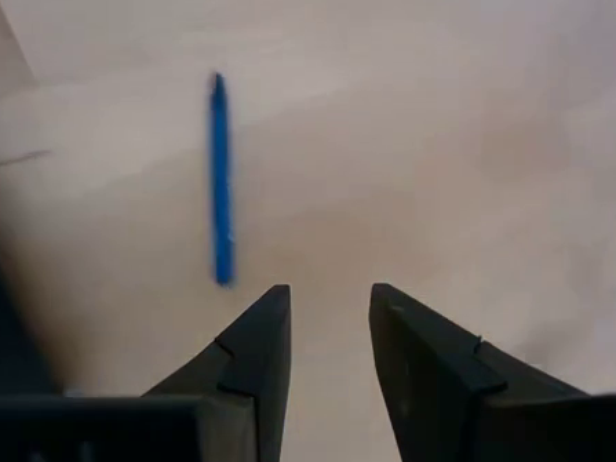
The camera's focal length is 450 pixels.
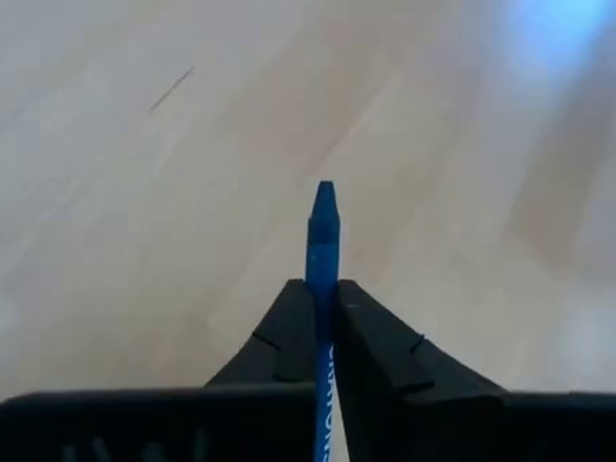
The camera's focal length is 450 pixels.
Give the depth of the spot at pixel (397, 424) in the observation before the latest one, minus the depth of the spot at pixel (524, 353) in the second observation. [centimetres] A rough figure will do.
-13 cm.
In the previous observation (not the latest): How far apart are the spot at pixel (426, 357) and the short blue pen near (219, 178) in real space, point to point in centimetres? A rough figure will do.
Approximately 14 cm.
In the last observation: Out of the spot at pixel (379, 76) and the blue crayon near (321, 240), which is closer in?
The blue crayon near (321, 240).
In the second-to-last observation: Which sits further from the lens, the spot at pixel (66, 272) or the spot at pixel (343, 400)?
The spot at pixel (343, 400).
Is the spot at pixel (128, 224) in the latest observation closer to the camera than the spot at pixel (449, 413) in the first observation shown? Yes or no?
No.
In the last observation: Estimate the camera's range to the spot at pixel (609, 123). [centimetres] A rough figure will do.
Approximately 31 cm.
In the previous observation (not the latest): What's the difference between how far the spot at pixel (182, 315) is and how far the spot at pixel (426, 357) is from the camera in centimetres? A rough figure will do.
Approximately 12 cm.
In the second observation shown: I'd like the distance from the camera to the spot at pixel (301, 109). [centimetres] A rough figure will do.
Approximately 20 cm.
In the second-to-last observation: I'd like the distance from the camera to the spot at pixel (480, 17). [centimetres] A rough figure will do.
Approximately 21 cm.
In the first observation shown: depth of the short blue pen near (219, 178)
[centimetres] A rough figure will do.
Approximately 19 cm.
